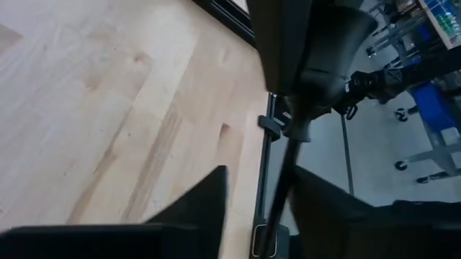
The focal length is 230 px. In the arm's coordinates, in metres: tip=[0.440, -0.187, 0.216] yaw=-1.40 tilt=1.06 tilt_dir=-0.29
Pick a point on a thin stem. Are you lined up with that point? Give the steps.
Thin stem: at (277, 198)
Spot straight below the gripper: (253, 172)
Error right in the picture ≈ 0.003 m
Error up in the picture ≈ -0.014 m
Picture right, in the arm's axes = (cos(yaw), sin(yaw)) = (cos(-1.40), sin(-1.40)) = (0.170, -0.985)
Picture up, in the arm's axes = (-sin(yaw), cos(yaw)) = (0.985, 0.170)
Move = error right * picture right + error up * picture up = 0.003 * (0.170, -0.985) + (-0.014) * (0.985, 0.170) = (-0.013, -0.005) m
Goal = tip + move = (0.440, -0.187) + (-0.013, -0.005) = (0.427, -0.192) m
Length of the move = sqrt((-0.013)^2 + (-0.005)^2) = 0.014 m
Lined up (within 0.02 m)? 0.014 < 0.02, so yes
